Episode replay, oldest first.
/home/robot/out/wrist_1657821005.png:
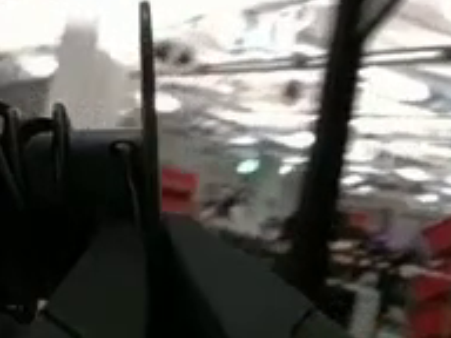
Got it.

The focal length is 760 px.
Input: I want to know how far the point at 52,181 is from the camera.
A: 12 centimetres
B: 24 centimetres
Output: A
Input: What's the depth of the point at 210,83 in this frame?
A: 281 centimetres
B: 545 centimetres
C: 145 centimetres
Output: B
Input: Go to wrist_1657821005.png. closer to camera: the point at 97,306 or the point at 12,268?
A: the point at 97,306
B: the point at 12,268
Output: A
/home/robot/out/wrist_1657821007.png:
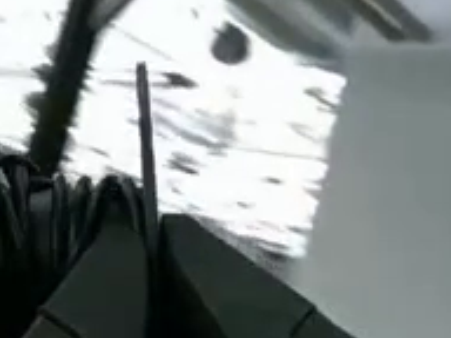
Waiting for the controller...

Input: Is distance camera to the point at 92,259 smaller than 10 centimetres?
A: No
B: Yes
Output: B
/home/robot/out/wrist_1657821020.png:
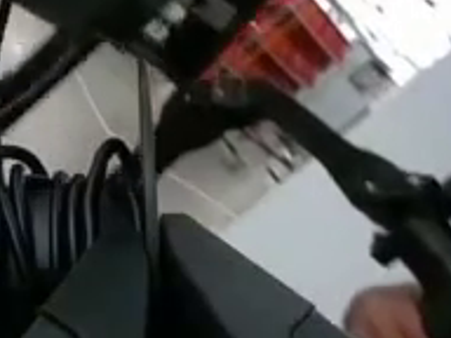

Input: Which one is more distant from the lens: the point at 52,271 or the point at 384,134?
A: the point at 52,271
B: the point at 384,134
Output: B
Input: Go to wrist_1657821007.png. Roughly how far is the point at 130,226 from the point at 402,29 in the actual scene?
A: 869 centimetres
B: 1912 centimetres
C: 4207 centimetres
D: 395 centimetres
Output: D
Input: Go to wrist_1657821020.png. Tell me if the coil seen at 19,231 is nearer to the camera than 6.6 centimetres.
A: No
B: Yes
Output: A
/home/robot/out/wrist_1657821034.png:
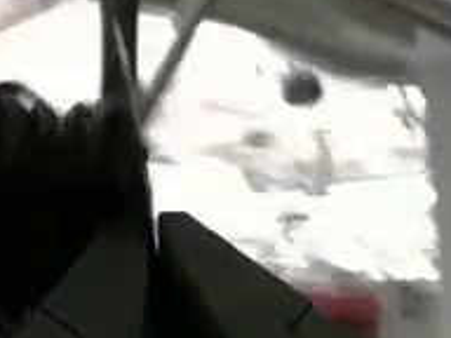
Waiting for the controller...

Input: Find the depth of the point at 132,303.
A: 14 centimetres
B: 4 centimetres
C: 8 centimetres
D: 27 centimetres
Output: C
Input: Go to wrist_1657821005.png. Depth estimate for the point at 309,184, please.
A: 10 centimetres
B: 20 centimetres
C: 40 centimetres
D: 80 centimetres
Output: D
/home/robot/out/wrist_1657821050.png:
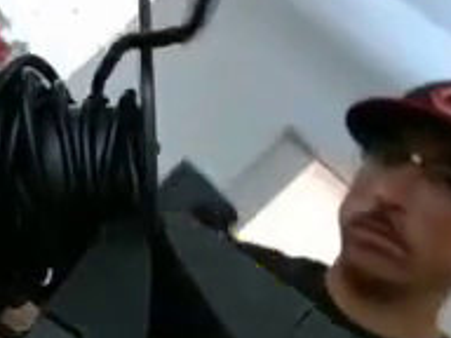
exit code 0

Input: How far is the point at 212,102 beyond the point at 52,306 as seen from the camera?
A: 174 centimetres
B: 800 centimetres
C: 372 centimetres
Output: C
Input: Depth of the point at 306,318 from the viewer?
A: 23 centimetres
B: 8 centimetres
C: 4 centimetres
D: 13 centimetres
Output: B
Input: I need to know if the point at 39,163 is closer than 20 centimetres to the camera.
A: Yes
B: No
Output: A
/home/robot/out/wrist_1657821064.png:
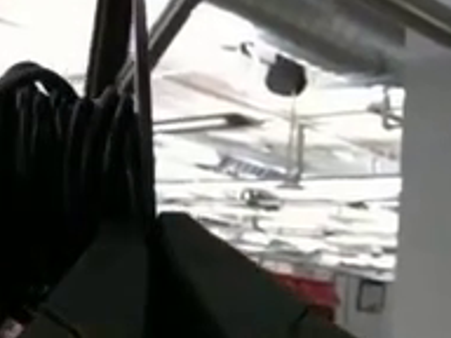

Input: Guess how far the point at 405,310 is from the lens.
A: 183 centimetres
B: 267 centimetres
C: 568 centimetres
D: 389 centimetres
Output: D
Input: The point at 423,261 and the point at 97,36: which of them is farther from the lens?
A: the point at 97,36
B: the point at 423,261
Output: B
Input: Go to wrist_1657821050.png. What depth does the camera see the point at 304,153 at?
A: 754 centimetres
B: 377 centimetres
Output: B
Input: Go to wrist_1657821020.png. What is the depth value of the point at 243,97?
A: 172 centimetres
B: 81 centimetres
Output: B
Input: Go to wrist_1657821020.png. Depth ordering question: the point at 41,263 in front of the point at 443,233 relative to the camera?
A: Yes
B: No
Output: A
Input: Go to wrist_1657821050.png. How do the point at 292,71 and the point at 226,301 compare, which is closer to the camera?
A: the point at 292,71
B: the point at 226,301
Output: B
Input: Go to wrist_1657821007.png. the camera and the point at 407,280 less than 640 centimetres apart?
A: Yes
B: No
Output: A
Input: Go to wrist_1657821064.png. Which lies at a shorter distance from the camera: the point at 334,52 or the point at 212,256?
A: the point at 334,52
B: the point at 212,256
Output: B
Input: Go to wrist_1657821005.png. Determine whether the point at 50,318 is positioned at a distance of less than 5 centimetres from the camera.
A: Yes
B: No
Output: B
